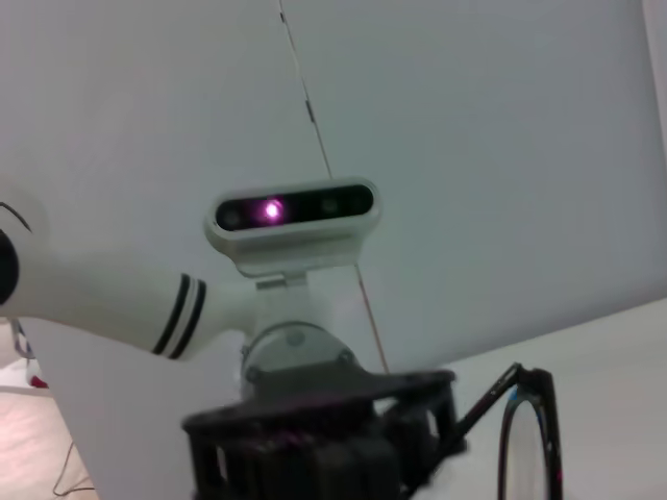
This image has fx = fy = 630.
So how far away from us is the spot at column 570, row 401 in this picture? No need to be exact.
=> 63 centimetres.
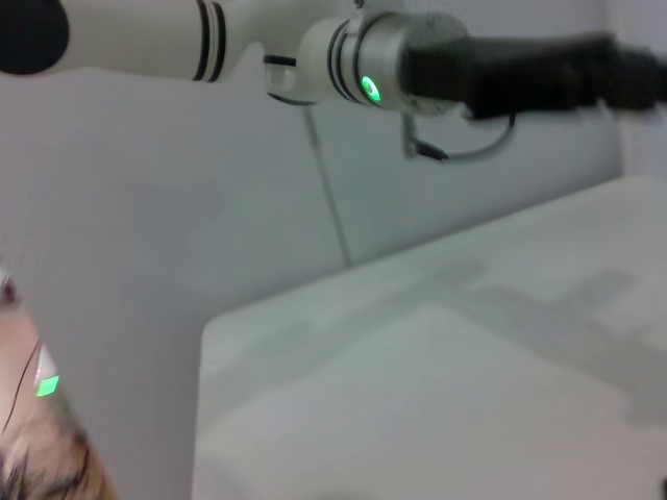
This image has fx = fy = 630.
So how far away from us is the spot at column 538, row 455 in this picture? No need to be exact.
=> 42 centimetres.
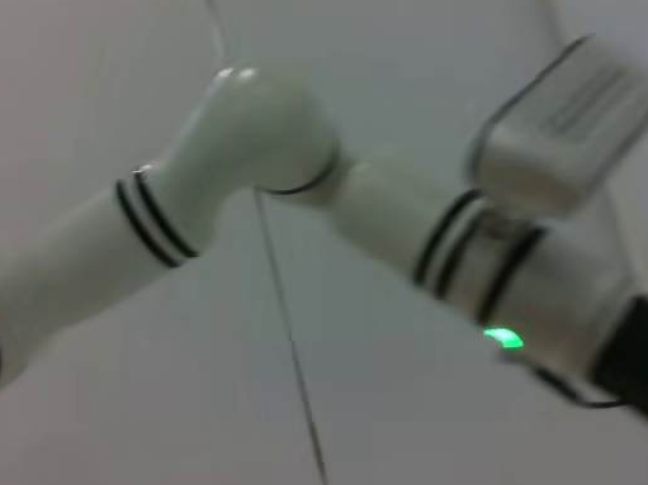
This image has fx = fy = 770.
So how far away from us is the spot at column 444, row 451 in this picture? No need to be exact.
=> 80 centimetres.
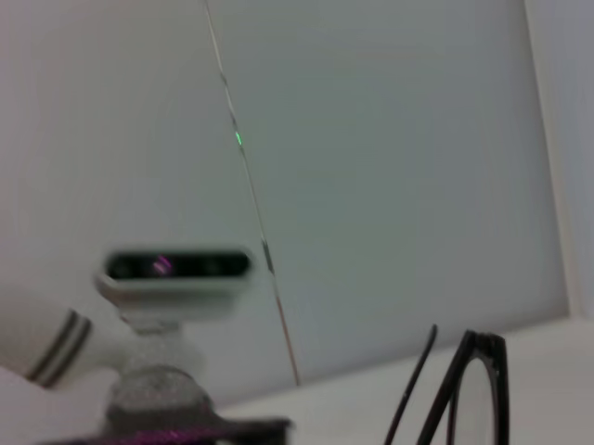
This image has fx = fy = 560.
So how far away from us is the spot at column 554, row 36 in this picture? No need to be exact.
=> 67 centimetres.
